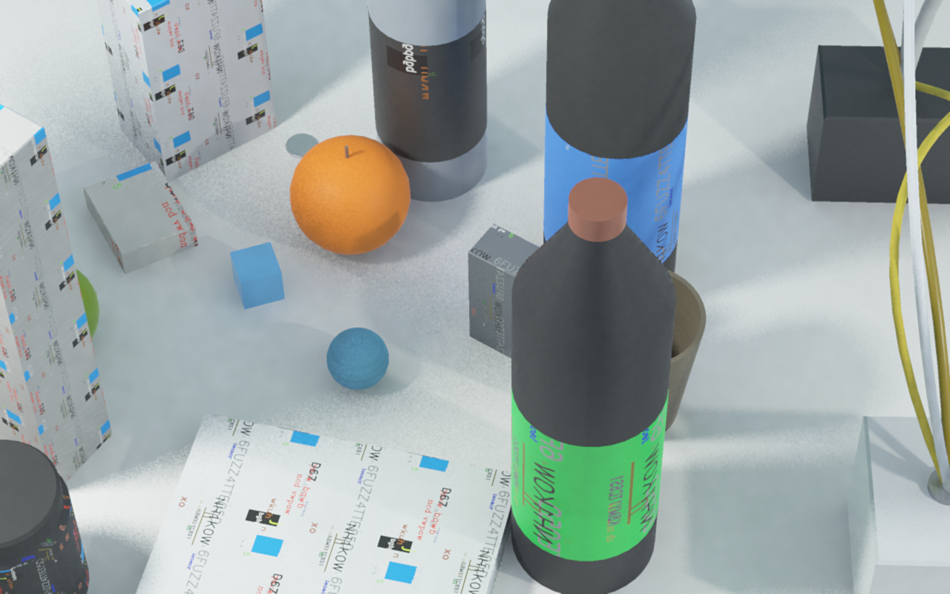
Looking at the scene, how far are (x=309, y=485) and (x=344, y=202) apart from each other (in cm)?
19.9

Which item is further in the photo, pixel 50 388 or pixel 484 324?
pixel 484 324

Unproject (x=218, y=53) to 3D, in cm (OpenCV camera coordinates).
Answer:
(-17.0, -16.1, 158.6)

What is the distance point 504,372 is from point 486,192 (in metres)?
0.15

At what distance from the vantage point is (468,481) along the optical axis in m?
1.45

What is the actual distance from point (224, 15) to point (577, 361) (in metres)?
0.44

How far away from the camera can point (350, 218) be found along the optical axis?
1.55 metres

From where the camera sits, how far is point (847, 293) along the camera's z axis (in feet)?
5.17

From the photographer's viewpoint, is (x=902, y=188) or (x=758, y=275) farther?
(x=758, y=275)

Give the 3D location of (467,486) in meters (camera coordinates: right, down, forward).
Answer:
(-0.004, 0.115, 1.451)

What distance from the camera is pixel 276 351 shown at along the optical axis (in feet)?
5.08

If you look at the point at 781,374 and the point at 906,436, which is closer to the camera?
the point at 906,436

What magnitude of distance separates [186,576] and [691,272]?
403 mm

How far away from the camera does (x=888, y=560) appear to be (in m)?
1.34

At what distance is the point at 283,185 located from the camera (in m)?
1.64

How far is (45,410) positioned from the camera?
4.674 ft

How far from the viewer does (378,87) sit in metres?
1.57

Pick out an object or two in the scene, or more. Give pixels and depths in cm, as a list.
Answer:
- bottle (589, 398): 127.5 cm
- box (140, 217): 159.5 cm
